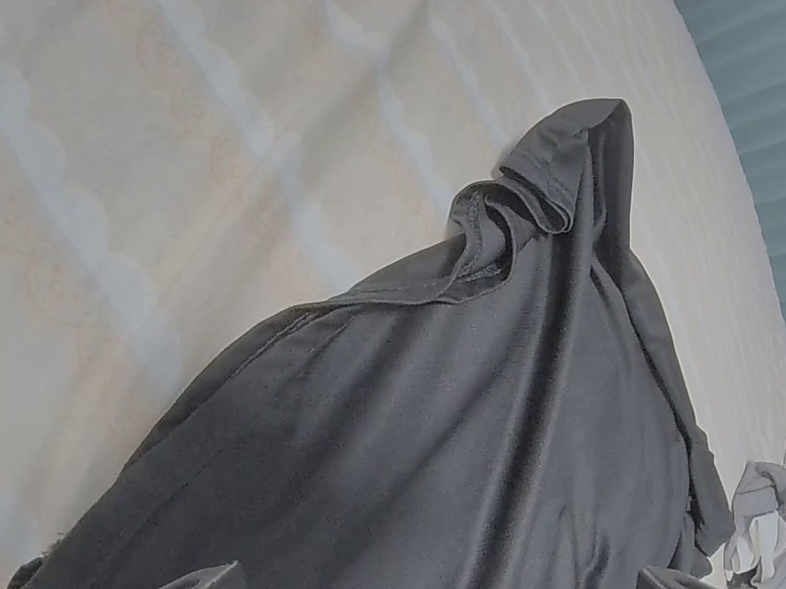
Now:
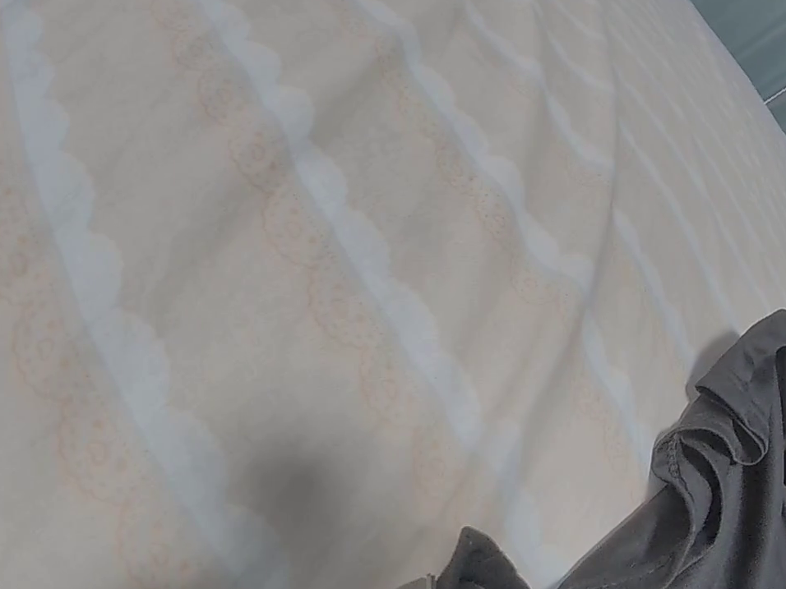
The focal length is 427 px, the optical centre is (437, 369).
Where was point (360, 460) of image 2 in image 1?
[167, 156]
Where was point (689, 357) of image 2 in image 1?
[501, 142]
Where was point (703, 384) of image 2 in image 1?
[505, 163]
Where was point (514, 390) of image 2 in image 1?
[305, 123]
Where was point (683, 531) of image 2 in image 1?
[472, 259]
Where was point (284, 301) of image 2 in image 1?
[118, 50]
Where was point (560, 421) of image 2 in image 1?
[349, 153]
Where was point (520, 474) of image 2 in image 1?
[307, 184]
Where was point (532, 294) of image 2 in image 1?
[330, 59]
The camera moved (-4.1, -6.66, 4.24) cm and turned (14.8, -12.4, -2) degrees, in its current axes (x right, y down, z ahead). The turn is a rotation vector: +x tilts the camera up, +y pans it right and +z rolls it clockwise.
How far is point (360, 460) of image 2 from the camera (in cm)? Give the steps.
In image 1: (167, 156)
Lens distortion: too large to triangulate
Depth by eye ≈ 11.6 cm
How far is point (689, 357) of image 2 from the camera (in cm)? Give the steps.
In image 1: (501, 142)
Lens distortion: too large to triangulate
Depth by eye ≈ 21.1 cm
